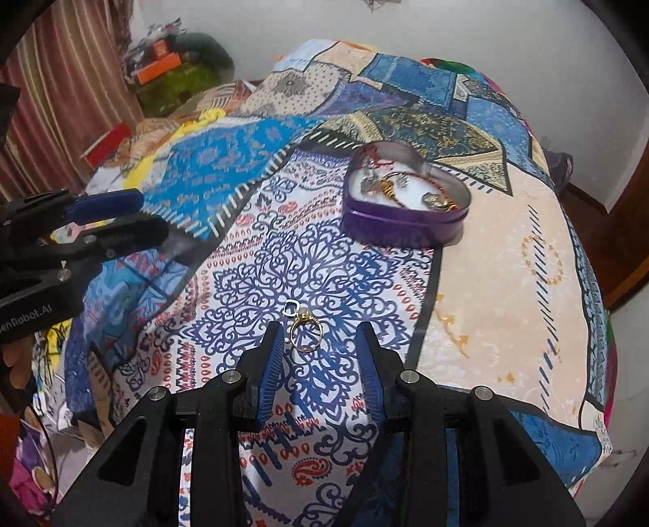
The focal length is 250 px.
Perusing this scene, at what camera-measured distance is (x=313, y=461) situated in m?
0.09

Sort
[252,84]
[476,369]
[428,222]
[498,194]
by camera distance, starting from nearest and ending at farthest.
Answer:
[476,369]
[428,222]
[498,194]
[252,84]

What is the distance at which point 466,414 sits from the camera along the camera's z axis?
60 mm

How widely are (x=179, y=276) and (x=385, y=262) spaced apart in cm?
15.6

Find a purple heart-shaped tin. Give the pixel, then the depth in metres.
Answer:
[405,223], 0.152 metres

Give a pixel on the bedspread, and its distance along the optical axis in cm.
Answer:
[506,259], 15.8 cm

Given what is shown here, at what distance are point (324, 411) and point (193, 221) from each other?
7.24 inches

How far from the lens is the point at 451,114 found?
0.46m

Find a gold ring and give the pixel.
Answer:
(306, 331)

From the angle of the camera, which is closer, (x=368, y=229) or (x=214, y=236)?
(x=368, y=229)

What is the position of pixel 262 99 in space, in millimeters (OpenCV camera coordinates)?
(-130, -415, 504)

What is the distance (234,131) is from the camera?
0.31 metres

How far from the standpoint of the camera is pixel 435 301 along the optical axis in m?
0.13

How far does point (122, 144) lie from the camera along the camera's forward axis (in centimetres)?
67.8

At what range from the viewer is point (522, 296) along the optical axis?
137mm

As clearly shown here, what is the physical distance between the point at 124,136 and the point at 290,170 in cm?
102.4

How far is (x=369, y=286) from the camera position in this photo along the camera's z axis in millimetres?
149

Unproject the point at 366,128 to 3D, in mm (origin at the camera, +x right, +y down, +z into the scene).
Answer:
(59, -160, 253)
